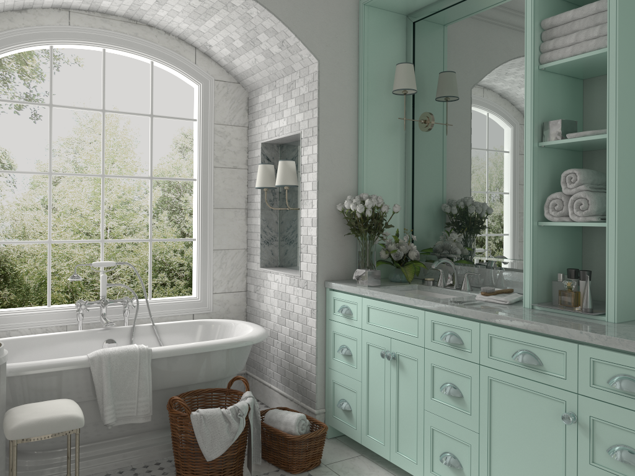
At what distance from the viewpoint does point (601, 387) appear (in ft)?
7.35

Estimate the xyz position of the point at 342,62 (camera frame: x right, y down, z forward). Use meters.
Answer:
(0.19, -1.14, 4.11)

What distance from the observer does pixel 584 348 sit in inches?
90.7

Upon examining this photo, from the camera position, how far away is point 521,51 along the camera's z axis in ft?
11.3

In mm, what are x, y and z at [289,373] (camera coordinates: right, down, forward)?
(-222, 1247, 4318)

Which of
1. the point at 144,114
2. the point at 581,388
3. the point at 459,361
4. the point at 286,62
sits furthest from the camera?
the point at 144,114

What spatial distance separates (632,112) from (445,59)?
1.69 m

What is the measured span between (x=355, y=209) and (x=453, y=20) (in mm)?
1541

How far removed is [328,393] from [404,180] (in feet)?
5.64

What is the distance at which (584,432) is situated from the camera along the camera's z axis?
2.30 m

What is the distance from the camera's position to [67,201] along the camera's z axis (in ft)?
29.2

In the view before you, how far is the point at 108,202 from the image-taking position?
30.3 feet

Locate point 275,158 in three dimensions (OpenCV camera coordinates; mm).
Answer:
(-375, -494, 4848)

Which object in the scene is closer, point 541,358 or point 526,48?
point 541,358

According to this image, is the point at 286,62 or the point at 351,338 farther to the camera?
the point at 286,62

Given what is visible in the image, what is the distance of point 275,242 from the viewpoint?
4847mm

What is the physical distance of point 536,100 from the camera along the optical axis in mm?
2870

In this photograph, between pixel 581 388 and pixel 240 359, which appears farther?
pixel 240 359

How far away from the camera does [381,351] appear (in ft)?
11.1

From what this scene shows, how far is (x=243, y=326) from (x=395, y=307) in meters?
1.50

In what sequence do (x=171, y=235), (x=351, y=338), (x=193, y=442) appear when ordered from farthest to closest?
(x=171, y=235)
(x=351, y=338)
(x=193, y=442)

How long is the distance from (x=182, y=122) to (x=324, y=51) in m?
6.40

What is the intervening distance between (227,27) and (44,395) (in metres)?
2.83
